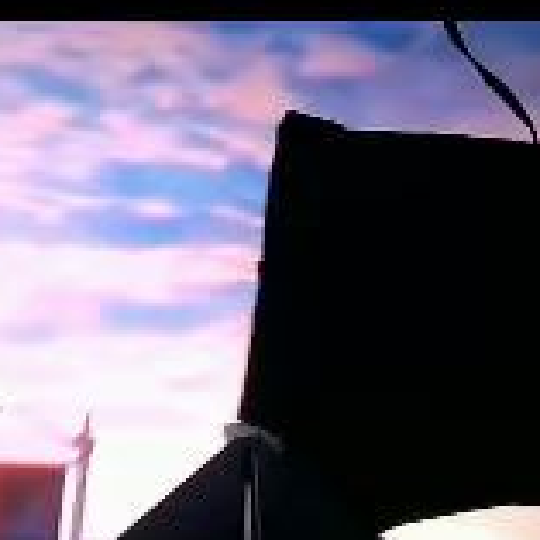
The spot at (455, 84) is how far from the camera? No need to be exact. Say it as you would aloud.

fifty-seven centimetres

Work out how far the spot at (46, 60) is from the spot at (125, 194). No need to be exact. Say it as you would aloud.

ten centimetres

So how far away from us is the spot at (125, 194) in this picture? No need to be exact. Say it as you would aloud.

forty-nine centimetres

Let me know whether the spot at (46, 60) is farther from the camera than 20 centimetres.

yep

How far does the camera sit from the spot at (36, 538)? No need to be exact. Say it as you would aloud.

forty-two centimetres

